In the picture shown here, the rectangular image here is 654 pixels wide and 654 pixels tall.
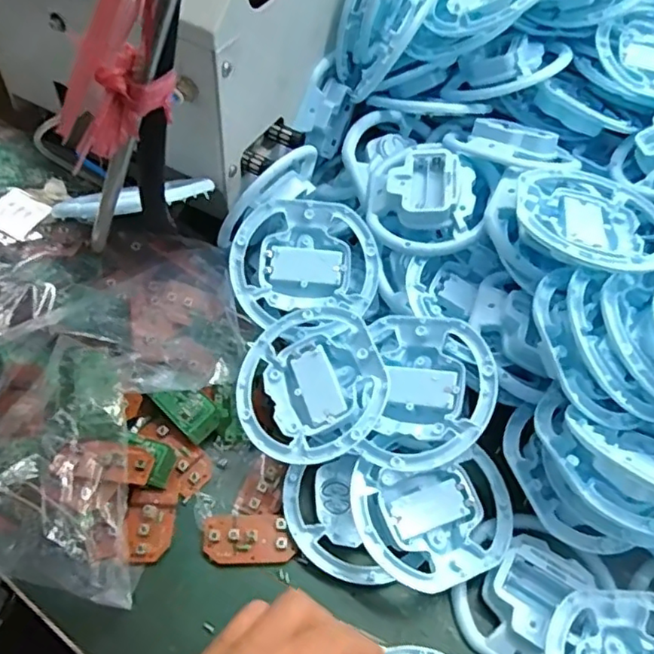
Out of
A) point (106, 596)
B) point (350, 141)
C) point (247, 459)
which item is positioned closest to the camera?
point (106, 596)

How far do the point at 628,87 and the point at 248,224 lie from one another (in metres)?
0.313

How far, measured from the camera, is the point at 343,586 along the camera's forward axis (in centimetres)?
37.7

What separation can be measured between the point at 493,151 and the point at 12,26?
38.0 centimetres

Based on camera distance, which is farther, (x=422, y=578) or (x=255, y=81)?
(x=255, y=81)

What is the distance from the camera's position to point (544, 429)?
364 millimetres

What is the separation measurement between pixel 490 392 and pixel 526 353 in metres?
0.052

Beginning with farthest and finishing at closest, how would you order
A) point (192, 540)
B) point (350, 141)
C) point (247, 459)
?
point (350, 141) > point (247, 459) > point (192, 540)

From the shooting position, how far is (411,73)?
19.66 inches

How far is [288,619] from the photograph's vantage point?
0.896ft

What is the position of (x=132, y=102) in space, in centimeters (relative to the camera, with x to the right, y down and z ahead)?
(-8.0, -9.3, 24.9)

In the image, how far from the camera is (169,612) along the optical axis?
14.33 inches

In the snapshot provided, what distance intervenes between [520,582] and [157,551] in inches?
8.84

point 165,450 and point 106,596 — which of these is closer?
point 106,596

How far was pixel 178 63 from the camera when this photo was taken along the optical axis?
37.7 cm

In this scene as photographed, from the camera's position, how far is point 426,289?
0.427m

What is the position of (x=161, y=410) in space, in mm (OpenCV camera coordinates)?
(-116, 59, 422)

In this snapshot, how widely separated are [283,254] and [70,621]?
26.8 cm

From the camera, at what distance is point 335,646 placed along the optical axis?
0.848 feet

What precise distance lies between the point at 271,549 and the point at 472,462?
144 millimetres

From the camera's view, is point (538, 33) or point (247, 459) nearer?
point (247, 459)

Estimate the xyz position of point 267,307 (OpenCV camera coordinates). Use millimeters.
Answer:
(-43, -15, 439)

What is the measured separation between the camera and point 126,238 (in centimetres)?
45.5
